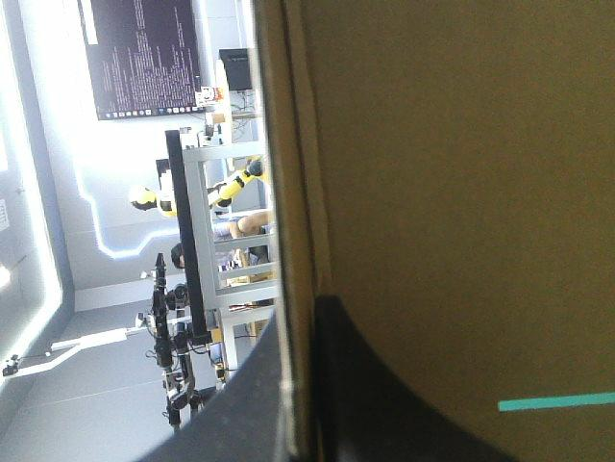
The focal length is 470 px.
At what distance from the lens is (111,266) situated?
4922 mm

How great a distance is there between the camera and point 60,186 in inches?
183.27

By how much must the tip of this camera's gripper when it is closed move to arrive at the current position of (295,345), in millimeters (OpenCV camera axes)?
(-3, -5, -29)

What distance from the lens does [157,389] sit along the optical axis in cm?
380.5

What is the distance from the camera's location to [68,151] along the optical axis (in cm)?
459.8

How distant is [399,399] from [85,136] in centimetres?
504.0

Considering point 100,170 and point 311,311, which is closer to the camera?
point 311,311

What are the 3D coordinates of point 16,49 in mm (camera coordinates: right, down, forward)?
(-2506, -1379, 4195)

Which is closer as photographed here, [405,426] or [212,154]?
[405,426]

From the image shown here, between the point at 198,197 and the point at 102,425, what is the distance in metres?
2.815

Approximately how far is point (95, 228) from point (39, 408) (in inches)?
68.77

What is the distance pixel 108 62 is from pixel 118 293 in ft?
7.529

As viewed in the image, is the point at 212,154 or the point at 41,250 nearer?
the point at 212,154

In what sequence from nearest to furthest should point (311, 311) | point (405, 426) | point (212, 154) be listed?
1. point (405, 426)
2. point (311, 311)
3. point (212, 154)

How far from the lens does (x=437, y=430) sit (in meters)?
0.064

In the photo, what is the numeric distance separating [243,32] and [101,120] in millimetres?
1611

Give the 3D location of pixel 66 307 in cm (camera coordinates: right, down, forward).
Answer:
(-234.0, 99.0, 473.8)

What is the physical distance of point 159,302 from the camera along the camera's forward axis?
183.1 centimetres

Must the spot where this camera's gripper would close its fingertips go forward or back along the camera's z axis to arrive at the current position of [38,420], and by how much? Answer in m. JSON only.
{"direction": "forward", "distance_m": 3.440}

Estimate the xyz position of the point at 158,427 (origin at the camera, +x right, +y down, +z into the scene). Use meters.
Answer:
(-1.045, 1.583, 3.444)

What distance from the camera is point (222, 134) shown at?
3.468 m

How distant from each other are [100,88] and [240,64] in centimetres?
178.8

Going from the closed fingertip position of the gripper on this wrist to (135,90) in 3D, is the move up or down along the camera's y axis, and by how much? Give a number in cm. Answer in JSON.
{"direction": "up", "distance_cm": 114.3}

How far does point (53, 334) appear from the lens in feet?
14.788

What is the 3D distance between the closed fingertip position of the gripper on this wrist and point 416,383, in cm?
6.3

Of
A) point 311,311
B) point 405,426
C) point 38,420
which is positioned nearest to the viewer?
point 405,426

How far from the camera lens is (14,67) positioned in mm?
4152
